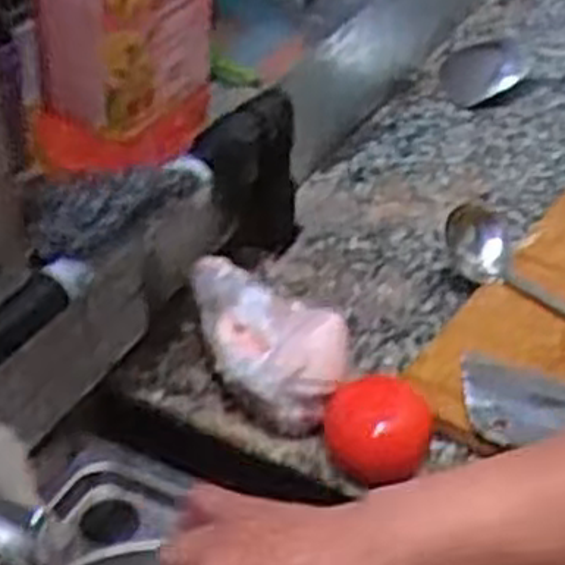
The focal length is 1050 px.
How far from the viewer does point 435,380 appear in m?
0.719

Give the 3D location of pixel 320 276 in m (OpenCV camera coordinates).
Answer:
(0.030, -0.004, 0.833)

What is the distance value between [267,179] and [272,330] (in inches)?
6.50

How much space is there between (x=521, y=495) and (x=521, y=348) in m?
0.309

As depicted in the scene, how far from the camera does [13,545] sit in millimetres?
469

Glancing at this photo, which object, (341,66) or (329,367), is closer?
(329,367)

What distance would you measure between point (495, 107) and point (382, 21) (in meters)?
0.146

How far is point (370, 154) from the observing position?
3.215ft

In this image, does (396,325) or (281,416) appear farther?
(396,325)

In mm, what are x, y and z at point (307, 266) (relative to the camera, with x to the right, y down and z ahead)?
(20, -12, 843)

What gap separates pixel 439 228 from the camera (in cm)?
87.8

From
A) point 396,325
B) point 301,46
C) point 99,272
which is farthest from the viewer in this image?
point 301,46

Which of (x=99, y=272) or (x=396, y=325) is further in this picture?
(x=396, y=325)

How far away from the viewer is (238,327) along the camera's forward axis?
27.18 inches

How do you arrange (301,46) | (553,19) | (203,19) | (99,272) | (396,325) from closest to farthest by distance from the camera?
(99,272) < (203,19) < (396,325) < (301,46) < (553,19)

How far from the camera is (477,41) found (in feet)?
3.675

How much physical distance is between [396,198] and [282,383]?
12.03 inches

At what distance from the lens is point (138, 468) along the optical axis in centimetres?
68.4

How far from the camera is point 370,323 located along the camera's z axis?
793mm

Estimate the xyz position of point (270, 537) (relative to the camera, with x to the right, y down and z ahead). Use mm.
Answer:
(-6, 120, 488)

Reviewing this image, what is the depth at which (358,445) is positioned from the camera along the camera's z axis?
2.162ft

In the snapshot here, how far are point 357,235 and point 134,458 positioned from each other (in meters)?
0.292

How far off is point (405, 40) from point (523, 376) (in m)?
0.458
